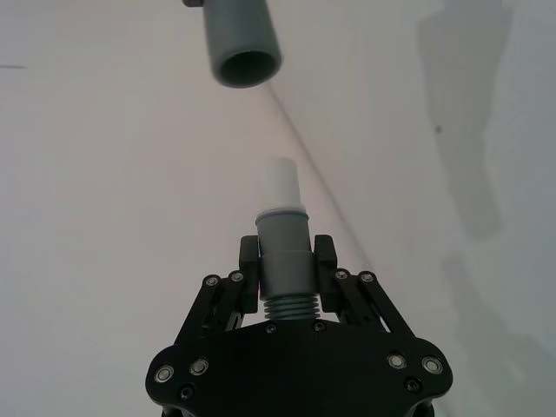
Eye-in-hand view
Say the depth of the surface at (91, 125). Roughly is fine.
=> about 42 centimetres
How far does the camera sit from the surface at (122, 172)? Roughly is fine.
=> about 41 centimetres
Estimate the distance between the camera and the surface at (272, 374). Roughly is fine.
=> about 9 centimetres
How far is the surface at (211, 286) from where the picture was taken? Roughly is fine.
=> about 14 centimetres
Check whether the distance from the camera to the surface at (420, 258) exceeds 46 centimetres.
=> no
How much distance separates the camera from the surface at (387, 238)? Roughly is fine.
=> about 32 centimetres
